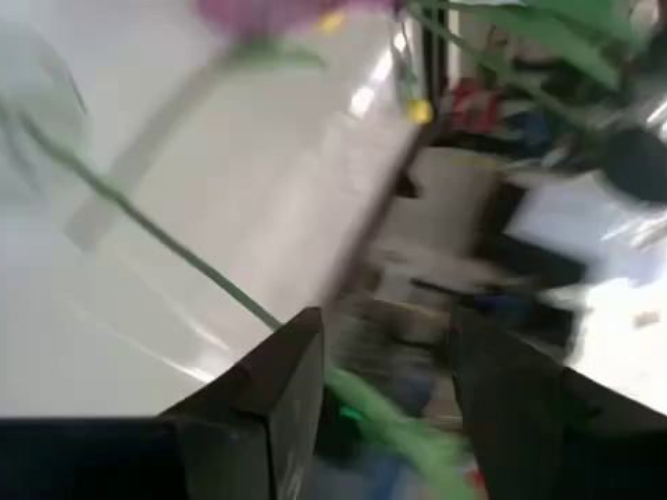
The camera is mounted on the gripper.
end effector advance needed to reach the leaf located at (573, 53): 21 cm
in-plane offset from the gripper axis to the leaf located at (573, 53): 13 cm right and 7 cm up
